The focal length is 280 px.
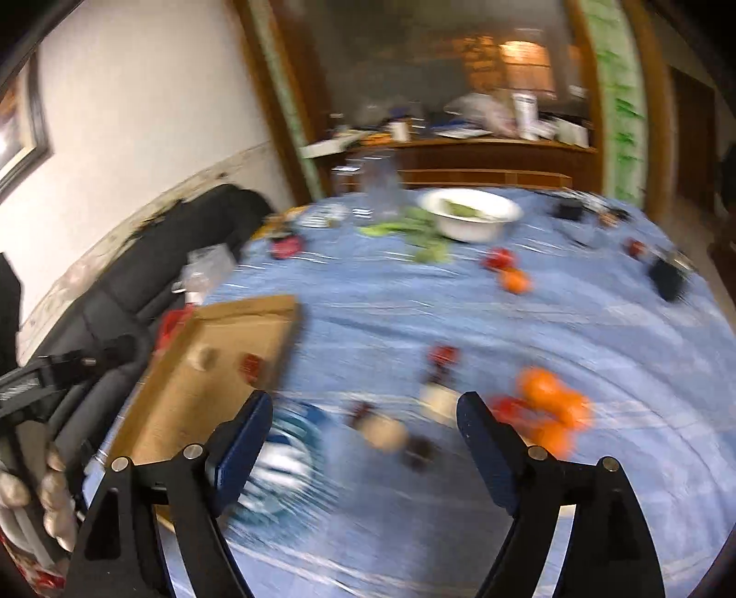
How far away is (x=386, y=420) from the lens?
220 mm

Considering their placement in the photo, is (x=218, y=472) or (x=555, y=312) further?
(x=555, y=312)

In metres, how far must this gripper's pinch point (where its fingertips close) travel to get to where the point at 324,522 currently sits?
0.133

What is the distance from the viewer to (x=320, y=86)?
1047mm

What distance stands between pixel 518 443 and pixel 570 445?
157 mm

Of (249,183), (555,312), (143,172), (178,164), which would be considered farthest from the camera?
(249,183)

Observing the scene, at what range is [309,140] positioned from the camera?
1.134m

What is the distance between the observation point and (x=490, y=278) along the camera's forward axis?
34.0 centimetres

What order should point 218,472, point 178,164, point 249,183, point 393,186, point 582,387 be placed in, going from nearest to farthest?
point 218,472, point 582,387, point 393,186, point 178,164, point 249,183

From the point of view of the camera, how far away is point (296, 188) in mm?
1457

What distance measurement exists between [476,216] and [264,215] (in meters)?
1.186

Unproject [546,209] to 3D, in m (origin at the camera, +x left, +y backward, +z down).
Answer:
(-0.367, -0.450, -0.217)

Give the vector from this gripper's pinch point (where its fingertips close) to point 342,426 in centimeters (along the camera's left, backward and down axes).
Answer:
(2.0, -11.3, 6.2)

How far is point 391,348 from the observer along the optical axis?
0.299m

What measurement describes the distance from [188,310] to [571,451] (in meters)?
0.938

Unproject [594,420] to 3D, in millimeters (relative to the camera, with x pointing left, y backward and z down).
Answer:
(-199, -170, 89)

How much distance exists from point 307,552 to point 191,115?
1.755 m

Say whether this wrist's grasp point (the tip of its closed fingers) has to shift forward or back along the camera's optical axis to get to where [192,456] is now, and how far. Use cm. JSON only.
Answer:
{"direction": "back", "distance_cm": 6.3}

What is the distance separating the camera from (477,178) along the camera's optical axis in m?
0.829

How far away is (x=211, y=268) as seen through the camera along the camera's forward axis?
789 mm

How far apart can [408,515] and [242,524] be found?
5.60 inches

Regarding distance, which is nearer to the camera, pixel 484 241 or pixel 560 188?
pixel 484 241

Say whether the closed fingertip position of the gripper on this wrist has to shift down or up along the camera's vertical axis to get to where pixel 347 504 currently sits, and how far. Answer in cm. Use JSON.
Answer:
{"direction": "down", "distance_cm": 10.8}

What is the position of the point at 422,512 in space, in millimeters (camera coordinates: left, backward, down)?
(-43, -167, 142)

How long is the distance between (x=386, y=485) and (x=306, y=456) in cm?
7.7

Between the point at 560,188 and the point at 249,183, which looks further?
the point at 249,183

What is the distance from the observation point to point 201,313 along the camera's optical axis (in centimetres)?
39.9
